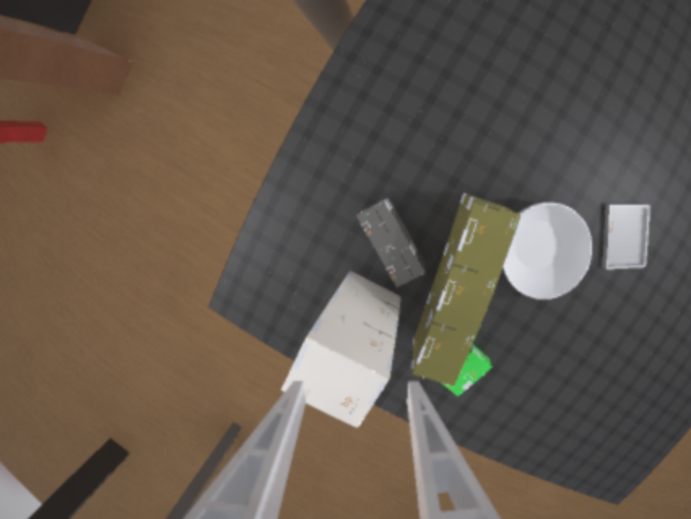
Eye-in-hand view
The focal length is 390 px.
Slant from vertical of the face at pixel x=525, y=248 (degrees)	90
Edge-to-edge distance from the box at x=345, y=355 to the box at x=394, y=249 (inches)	1.0
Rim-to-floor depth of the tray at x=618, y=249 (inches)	0.4
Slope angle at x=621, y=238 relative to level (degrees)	0
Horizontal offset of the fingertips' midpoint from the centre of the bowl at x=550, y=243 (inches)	7.7
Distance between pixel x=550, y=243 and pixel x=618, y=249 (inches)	4.5
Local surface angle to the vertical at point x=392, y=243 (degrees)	90
